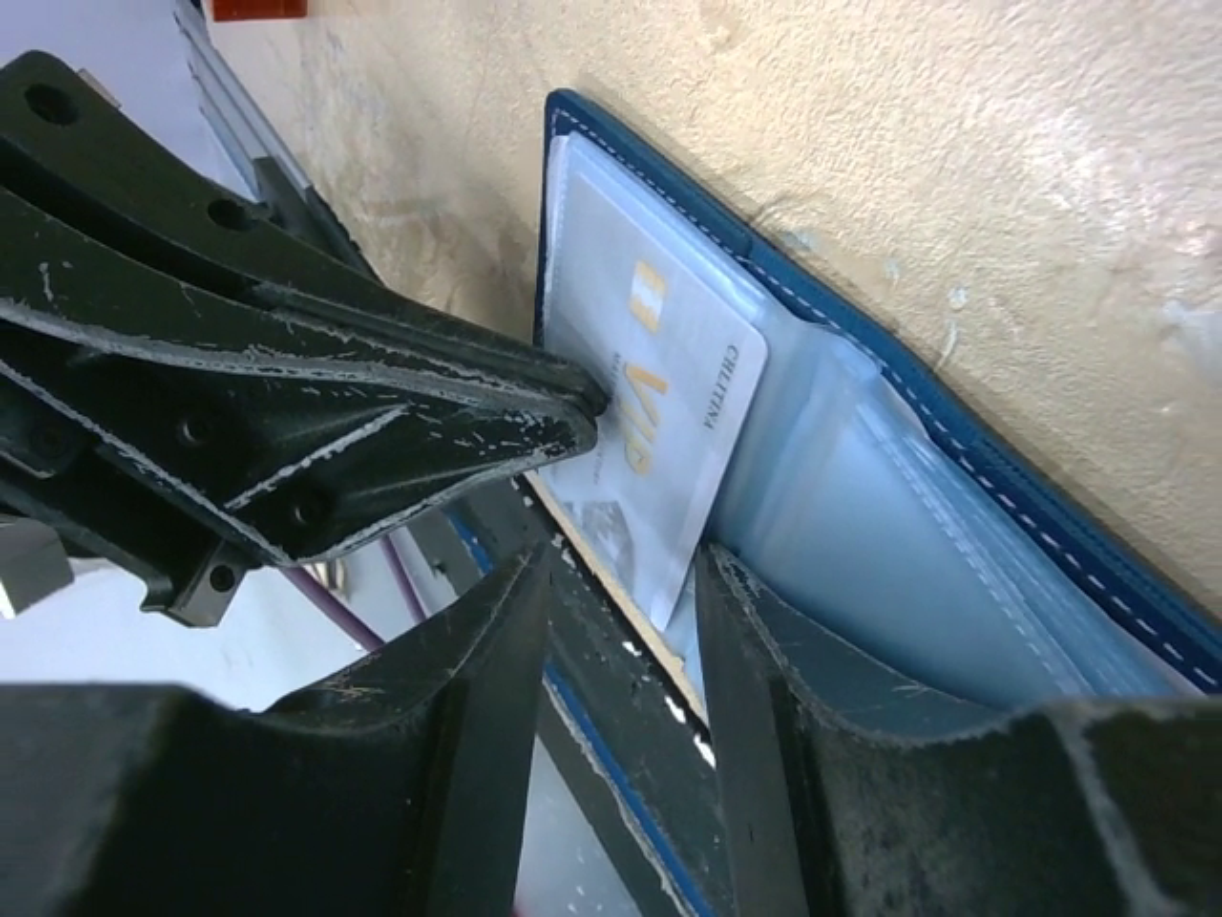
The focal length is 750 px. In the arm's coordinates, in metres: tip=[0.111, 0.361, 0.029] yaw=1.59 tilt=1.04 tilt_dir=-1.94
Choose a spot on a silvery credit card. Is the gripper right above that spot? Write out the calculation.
Silvery credit card: pixel (652, 306)
Where the gripper would land: (670, 540)
Error right in the picture ≈ -0.003 m
Error up in the picture ≈ 0.050 m
Picture right, in the arm's axes = (cos(yaw), sin(yaw)) = (cos(1.59), sin(1.59)) = (-0.019, 1.000)
Picture up, in the arm's axes = (-sin(yaw), cos(yaw)) = (-1.000, -0.019)
Move = error right × picture right + error up × picture up = -0.003 × (-0.019, 1.000) + 0.050 × (-1.000, -0.019) = (-0.050, -0.004) m
Target = tip + move = (0.111, 0.361) + (-0.050, -0.004) = (0.061, 0.357) m
Distance to move = √((-0.050)² + (-0.004)²) = 0.050 m
Lined up (within 0.02 m)? 0.050 ≥ 0.02, so no
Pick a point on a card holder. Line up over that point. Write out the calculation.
Card holder: pixel (871, 497)
Where the gripper would land: (670, 540)
Error right in the picture ≈ 0.044 m
Error up in the picture ≈ 0.034 m
Picture right, in the arm's axes = (cos(yaw), sin(yaw)) = (cos(1.59), sin(1.59)) = (-0.019, 1.000)
Picture up, in the arm's axes = (-sin(yaw), cos(yaw)) = (-1.000, -0.019)
Move = error right × picture right + error up × picture up = 0.044 × (-0.019, 1.000) + 0.034 × (-1.000, -0.019) = (-0.035, 0.043) m
Target = tip + move = (0.111, 0.361) + (-0.035, 0.043) = (0.076, 0.404) m
Distance to move = √((-0.035)² + 0.043²) = 0.055 m
Lined up before moving (within 0.02 m)? 0.055 ≥ 0.02, so no
